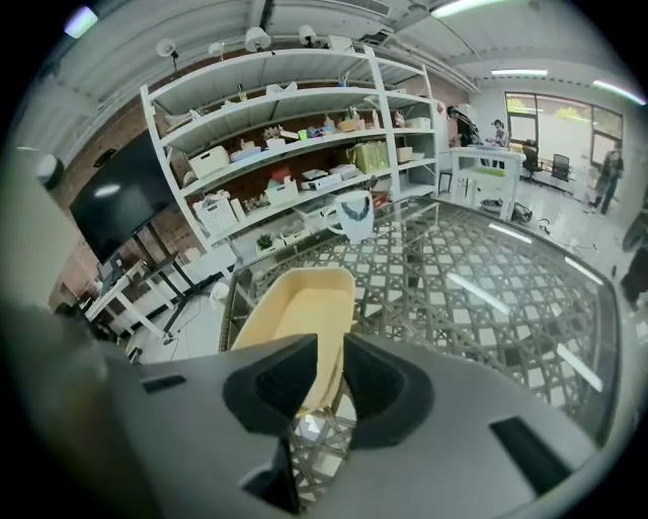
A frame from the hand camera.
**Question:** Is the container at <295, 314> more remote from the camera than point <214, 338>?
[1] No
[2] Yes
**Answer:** 1

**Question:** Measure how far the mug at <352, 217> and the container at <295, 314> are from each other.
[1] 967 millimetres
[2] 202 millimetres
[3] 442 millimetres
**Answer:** 2

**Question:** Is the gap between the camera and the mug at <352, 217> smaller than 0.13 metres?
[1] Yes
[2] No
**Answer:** 2

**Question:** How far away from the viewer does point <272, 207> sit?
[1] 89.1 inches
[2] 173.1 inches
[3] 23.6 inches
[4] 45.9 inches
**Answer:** 4

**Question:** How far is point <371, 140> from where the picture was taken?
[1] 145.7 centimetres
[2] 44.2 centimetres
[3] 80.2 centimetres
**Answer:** 1

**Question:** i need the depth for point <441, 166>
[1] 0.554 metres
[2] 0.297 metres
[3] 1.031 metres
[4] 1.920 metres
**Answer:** 4

